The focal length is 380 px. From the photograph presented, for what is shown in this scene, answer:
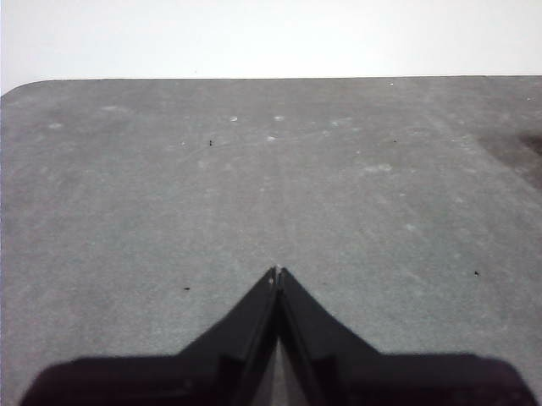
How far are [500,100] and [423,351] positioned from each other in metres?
0.539

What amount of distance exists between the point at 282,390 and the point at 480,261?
0.624ft

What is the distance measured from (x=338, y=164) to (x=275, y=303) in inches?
13.33

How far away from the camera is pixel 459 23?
67.3cm

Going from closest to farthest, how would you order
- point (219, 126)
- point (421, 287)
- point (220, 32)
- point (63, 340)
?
1. point (63, 340)
2. point (421, 287)
3. point (219, 126)
4. point (220, 32)

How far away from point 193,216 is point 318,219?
0.372ft

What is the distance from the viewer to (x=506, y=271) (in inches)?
11.63

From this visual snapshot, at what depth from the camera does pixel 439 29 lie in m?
0.676

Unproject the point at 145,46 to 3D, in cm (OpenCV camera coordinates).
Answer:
(-22.4, -26.7, 65.4)

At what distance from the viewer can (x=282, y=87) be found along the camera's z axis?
2.172 feet

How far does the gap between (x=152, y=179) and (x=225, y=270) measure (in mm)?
160

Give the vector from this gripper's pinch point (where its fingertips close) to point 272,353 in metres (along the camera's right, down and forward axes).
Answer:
(-0.001, 0.019, -0.016)

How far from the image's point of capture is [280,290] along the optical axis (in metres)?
0.112

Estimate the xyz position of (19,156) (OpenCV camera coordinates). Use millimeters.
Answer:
(-291, -53, 435)

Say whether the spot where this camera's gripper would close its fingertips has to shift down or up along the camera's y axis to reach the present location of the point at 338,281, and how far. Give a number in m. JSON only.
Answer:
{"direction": "down", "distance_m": 0.031}

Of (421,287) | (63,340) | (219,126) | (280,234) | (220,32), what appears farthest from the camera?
(220,32)

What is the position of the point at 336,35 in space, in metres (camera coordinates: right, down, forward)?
(0.103, -0.292, 0.670)

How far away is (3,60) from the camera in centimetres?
64.8

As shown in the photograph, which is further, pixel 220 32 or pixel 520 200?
pixel 220 32

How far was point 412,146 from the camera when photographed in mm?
475

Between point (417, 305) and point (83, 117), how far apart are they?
1.615ft

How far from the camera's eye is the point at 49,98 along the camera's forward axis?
23.49 inches

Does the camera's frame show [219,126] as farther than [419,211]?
Yes

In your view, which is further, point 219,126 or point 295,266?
point 219,126

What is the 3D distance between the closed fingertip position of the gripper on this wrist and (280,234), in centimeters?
19.6

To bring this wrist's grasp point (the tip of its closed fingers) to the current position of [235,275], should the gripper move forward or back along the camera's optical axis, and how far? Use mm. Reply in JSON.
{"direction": "forward", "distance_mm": 154}

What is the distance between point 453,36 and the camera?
26.99 inches
